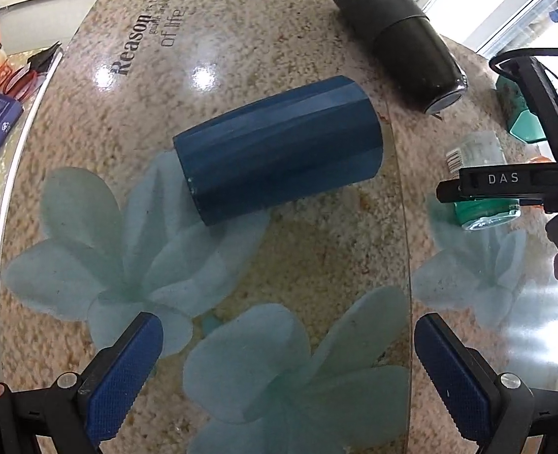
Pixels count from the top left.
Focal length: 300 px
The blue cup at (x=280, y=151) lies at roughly 157 millimeters from the camera.
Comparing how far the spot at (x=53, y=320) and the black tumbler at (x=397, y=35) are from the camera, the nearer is the spot at (x=53, y=320).
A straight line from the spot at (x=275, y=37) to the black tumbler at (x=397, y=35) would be 117 millimeters long.
